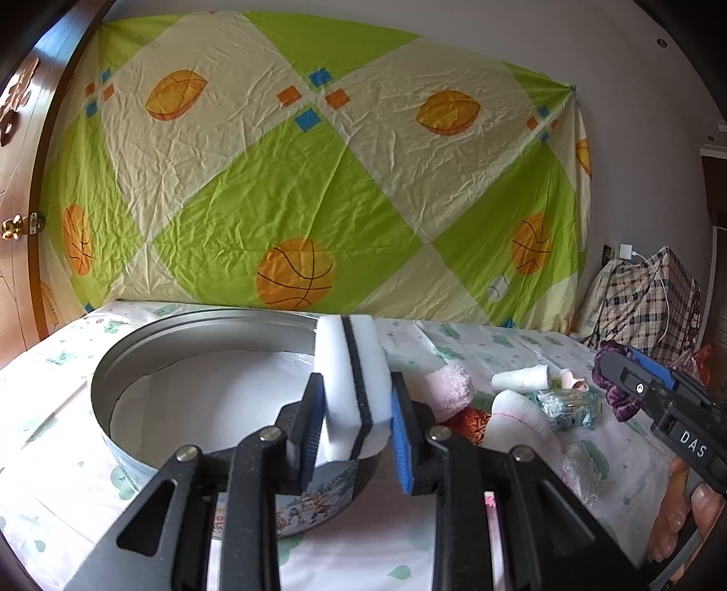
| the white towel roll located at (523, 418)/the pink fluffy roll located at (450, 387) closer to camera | The white towel roll. |
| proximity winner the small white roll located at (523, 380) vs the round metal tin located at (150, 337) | The round metal tin. |
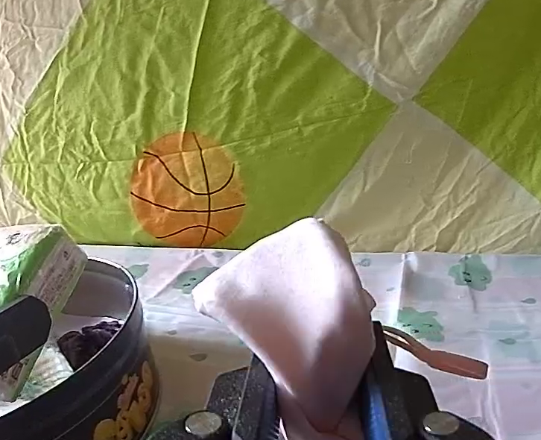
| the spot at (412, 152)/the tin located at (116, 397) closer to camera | The tin located at (116, 397). |
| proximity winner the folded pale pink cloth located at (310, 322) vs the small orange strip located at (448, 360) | The folded pale pink cloth. |
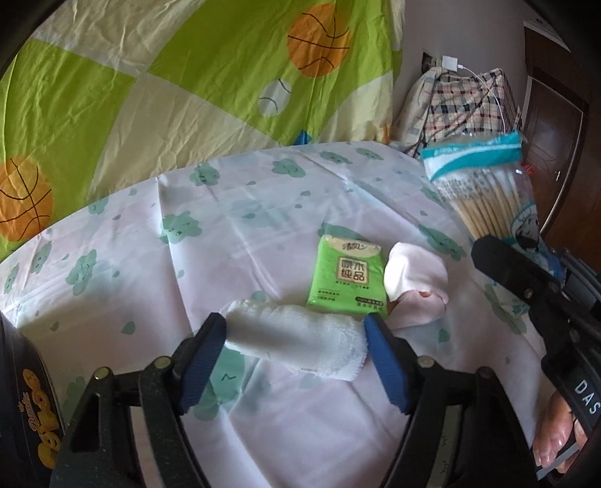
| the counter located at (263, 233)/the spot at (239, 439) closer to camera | The spot at (239, 439). |
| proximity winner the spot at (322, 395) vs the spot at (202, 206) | The spot at (322, 395). |
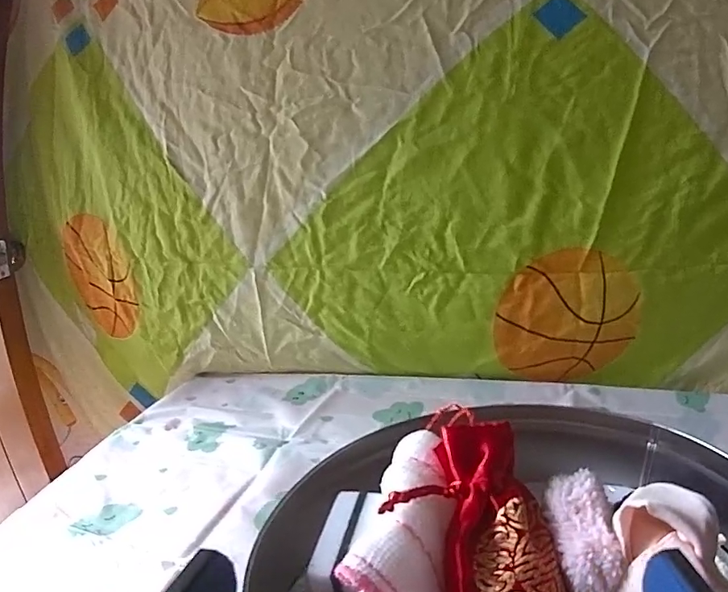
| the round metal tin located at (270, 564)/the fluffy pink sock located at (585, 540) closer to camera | The fluffy pink sock. |
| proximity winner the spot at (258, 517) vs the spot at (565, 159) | The spot at (258, 517). |
